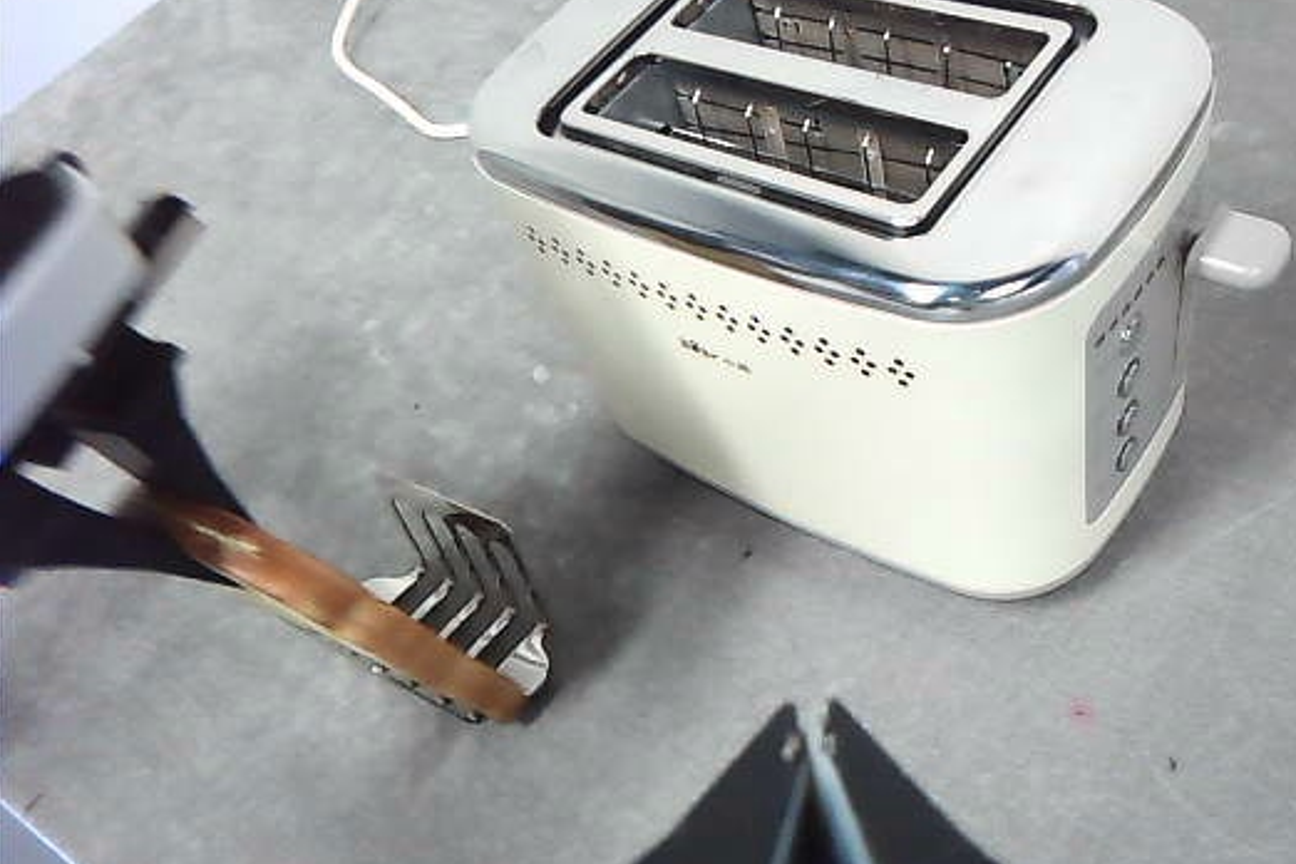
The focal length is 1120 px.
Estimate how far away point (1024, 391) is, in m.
0.344
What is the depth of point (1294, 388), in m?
0.494
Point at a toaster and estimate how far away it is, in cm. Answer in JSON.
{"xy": [867, 294], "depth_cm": 32.6}
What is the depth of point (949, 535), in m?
0.416
